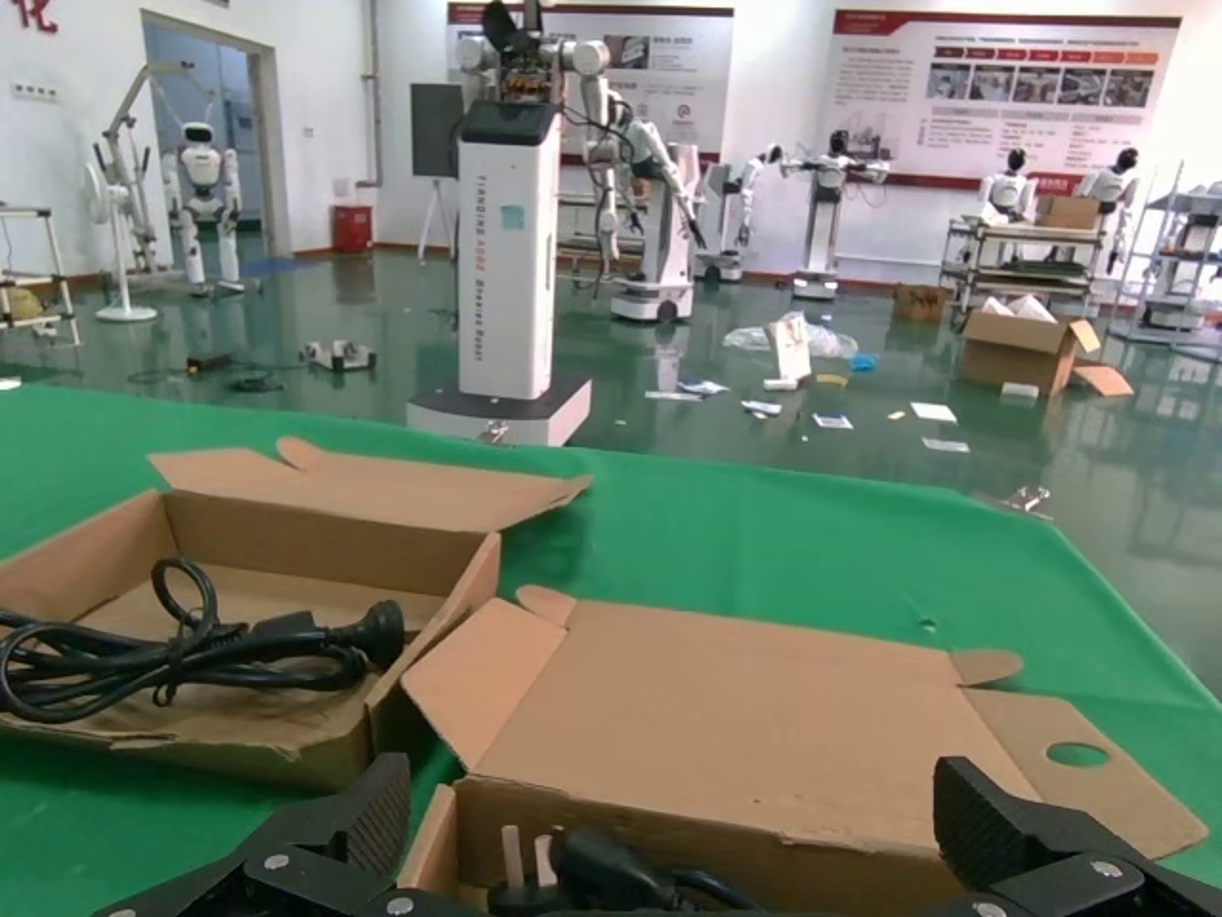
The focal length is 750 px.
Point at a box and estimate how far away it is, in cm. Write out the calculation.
Location: (753, 753)
Endpoints: (444, 738), (1144, 774)
Span in the image = sqrt((1144 - 444)**2 + (774 - 738)**2) = 701 px
Real span ~ 30.6 cm
Distance = focal length * real span / span in the image = 750 * 30.6 / 701 = 32.7 cm
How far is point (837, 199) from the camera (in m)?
6.571
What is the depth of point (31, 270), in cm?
451.9
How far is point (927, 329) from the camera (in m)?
6.047
